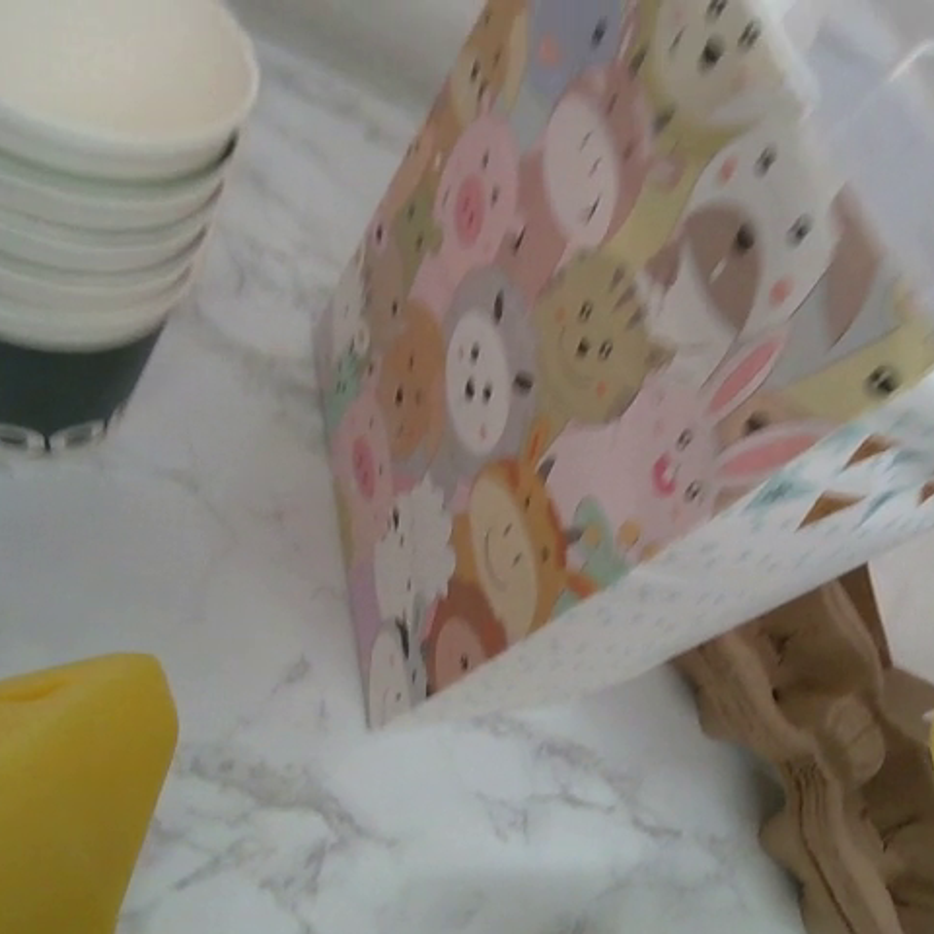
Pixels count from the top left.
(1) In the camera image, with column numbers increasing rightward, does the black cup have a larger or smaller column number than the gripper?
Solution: smaller
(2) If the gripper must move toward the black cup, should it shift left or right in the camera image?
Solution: left
